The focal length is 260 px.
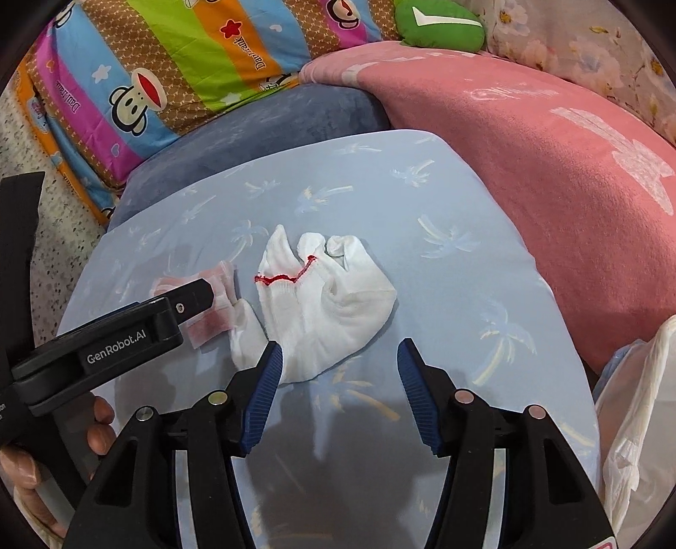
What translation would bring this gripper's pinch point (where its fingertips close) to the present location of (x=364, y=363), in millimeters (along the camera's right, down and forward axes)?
(12, 6, 7)

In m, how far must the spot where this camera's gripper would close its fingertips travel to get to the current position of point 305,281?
0.053

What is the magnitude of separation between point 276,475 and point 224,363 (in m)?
0.079

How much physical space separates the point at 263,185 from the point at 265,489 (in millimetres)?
279

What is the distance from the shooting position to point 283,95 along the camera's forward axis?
629 millimetres

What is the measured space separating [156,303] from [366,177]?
0.687 ft

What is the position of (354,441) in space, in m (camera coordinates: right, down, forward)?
(0.007, 0.078, 0.114)

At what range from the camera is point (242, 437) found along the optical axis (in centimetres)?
6.3

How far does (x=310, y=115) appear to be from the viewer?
0.475 m

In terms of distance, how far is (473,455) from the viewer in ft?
0.165

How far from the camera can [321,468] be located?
0.108 meters

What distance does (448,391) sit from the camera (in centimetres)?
8.0

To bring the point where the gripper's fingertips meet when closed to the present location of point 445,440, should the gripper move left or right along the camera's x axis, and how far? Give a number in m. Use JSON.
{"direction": "right", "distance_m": 0.030}

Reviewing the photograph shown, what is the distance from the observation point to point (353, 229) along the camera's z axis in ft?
0.645

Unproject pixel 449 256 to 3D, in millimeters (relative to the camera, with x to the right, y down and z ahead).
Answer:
(74, -18, 165)

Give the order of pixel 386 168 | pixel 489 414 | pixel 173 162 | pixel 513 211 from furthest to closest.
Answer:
pixel 173 162, pixel 513 211, pixel 386 168, pixel 489 414

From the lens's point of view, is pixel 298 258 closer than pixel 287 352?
No

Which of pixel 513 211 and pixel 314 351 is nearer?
pixel 314 351

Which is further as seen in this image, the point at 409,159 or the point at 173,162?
the point at 173,162

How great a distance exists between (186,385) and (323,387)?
9.9 centimetres

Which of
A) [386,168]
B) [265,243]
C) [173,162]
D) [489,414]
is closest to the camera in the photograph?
[489,414]

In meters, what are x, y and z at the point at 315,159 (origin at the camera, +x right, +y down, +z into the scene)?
(-0.029, -0.144, 0.280)

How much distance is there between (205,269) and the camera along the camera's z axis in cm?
21.0

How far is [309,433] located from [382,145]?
28.8 centimetres

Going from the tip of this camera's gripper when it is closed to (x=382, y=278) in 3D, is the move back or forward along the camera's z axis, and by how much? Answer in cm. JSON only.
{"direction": "forward", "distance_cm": 2.5}

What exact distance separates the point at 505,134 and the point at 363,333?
11.70 inches

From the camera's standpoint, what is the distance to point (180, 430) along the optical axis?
0.063 m
